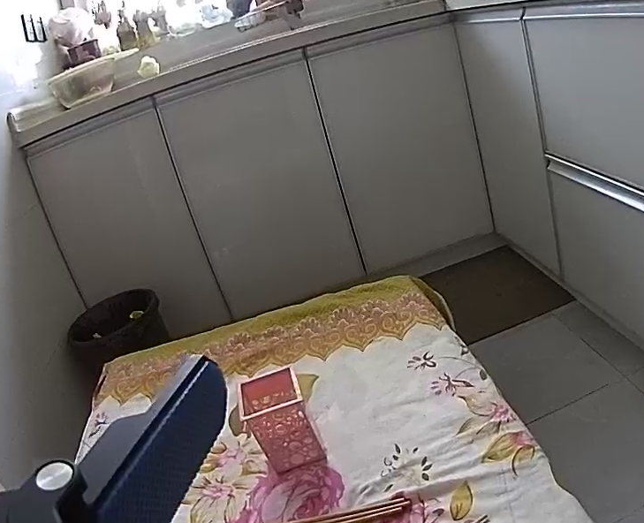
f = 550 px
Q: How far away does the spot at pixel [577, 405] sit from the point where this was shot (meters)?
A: approximately 0.965m
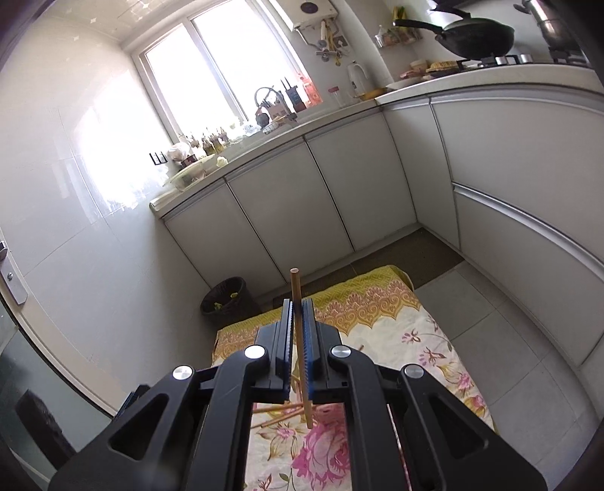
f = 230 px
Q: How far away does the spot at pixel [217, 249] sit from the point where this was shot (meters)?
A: approximately 1.143m
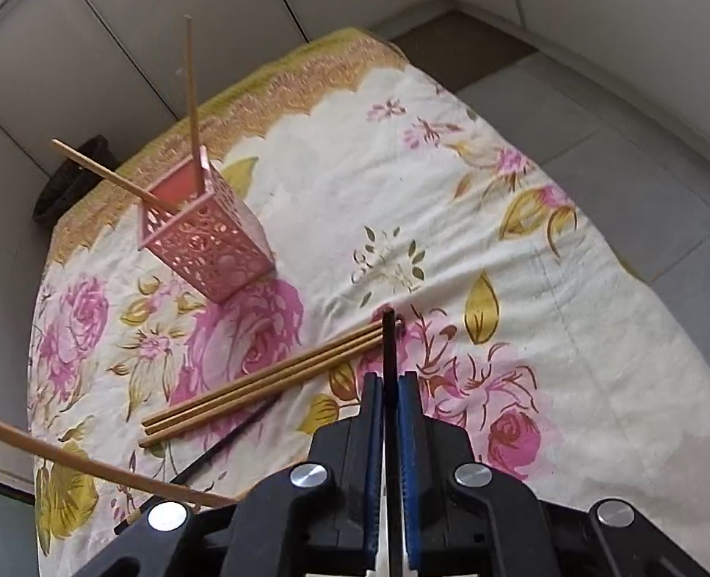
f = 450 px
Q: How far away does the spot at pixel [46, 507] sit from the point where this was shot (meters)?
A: approximately 0.352m
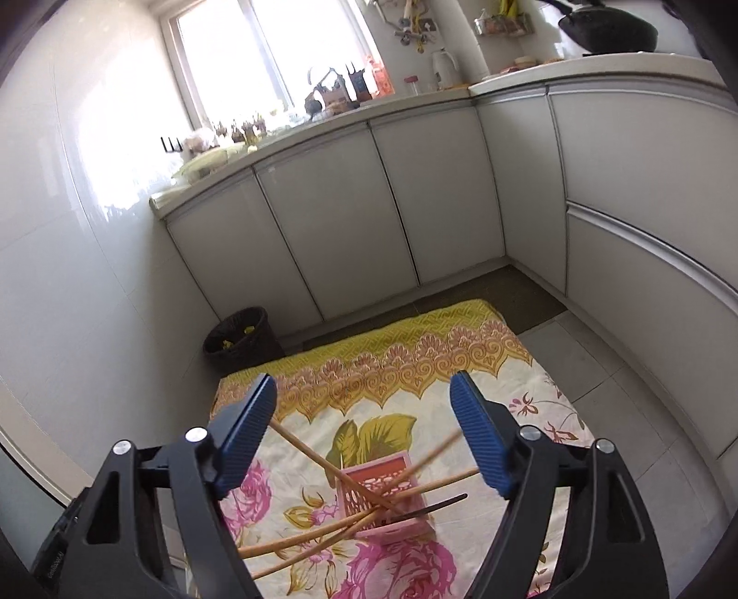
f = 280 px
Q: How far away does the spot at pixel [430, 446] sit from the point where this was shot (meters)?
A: approximately 0.342m
